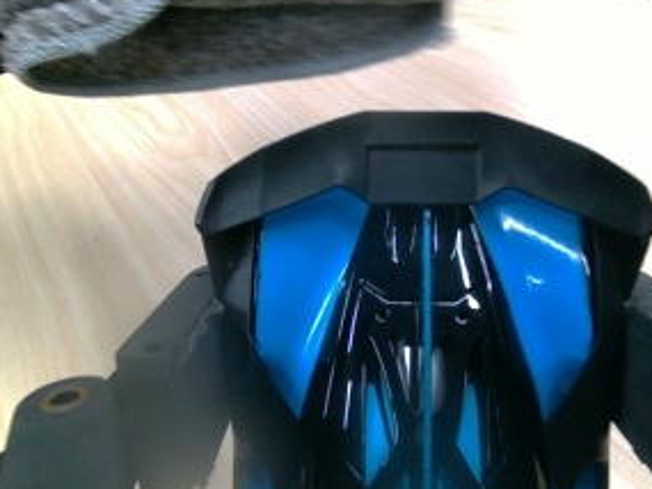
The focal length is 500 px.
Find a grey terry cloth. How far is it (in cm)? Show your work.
Location: (97, 39)
Edges: (3, 39), (431, 39)
Size in pixels = 431 - 3 = 428 px
Real size ≈ 13.1 cm
Distance = focal length × real size / size in pixels = 500 × 13.1 / 428 = 15.3 cm
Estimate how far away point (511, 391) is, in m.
0.079
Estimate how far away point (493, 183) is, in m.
0.075
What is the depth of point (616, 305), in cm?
7.6
